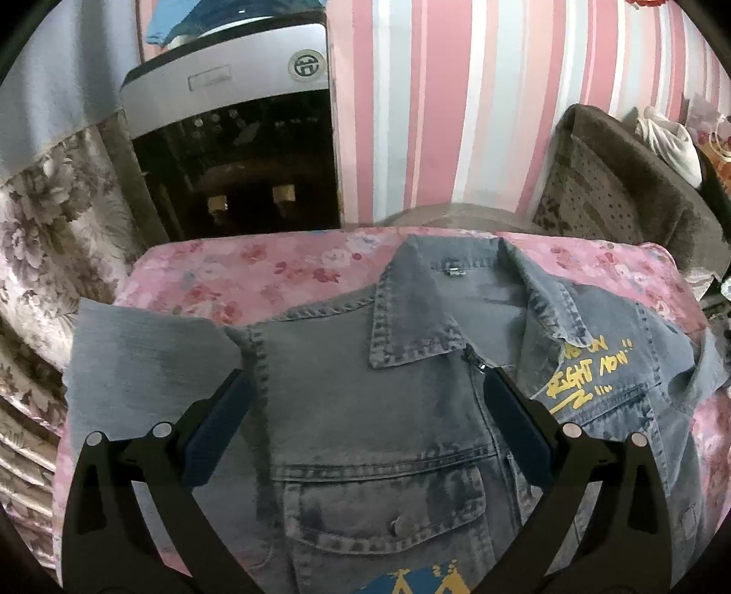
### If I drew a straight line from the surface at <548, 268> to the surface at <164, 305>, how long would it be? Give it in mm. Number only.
479

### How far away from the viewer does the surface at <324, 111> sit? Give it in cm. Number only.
33.6

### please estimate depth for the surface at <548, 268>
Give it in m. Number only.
0.307

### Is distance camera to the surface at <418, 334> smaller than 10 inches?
Yes.

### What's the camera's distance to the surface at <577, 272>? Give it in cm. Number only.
30.3

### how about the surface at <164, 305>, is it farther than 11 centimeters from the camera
Yes.

